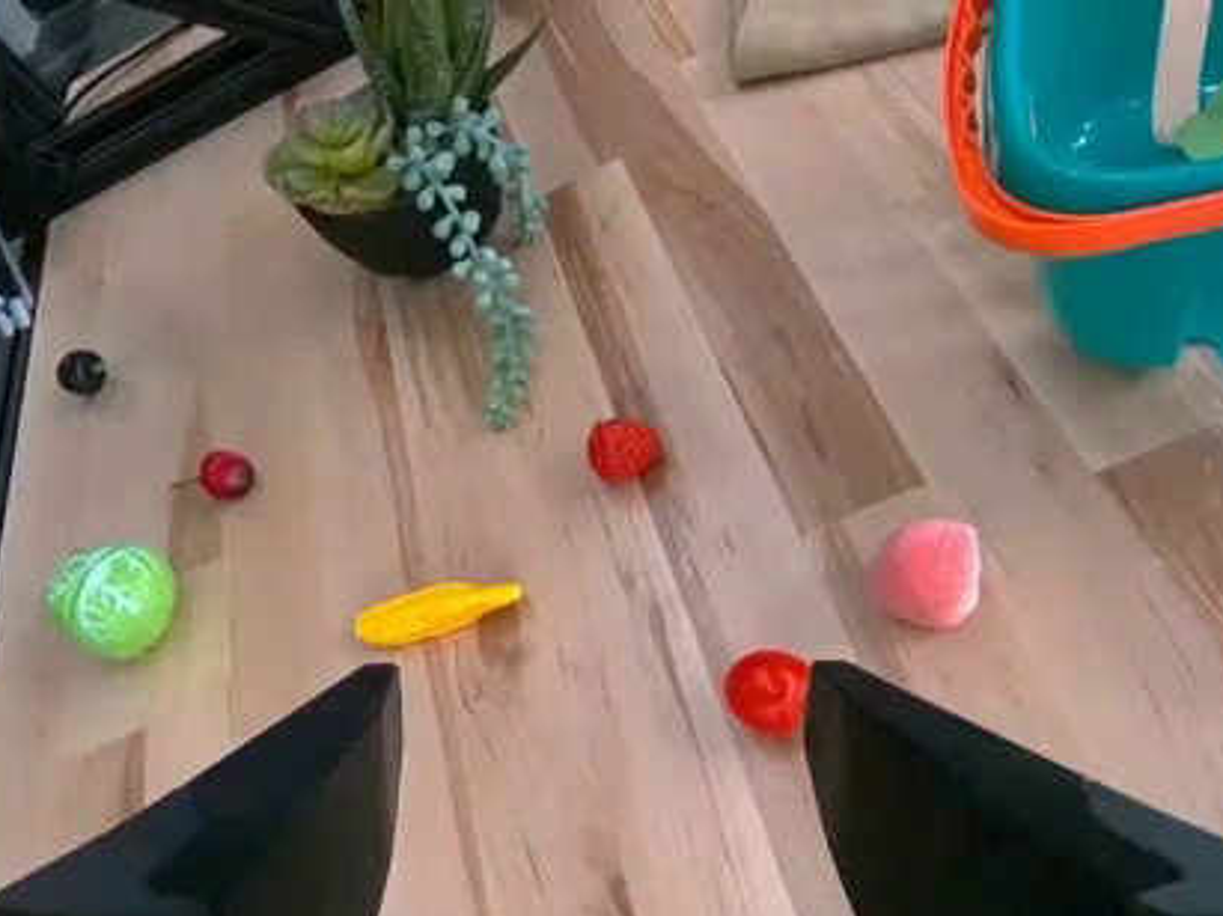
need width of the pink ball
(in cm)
3.0cm

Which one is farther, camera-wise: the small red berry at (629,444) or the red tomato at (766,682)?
the small red berry

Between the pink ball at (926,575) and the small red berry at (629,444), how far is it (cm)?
11.5cm

